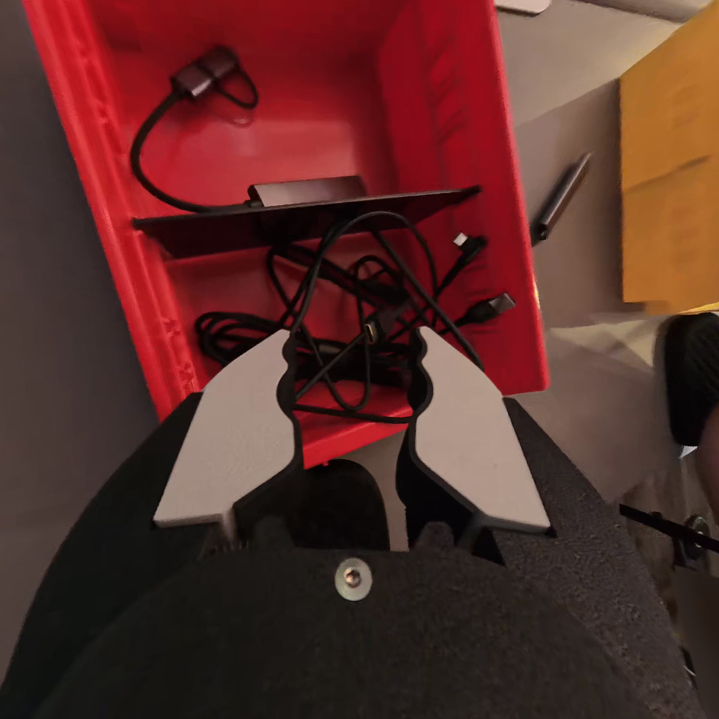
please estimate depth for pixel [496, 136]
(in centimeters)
Maybe 19.0 cm.
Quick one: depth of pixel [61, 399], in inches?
Looks like 7.6 in.
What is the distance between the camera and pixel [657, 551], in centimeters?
I'd say 173.6 cm.
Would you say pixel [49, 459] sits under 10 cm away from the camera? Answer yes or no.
No.
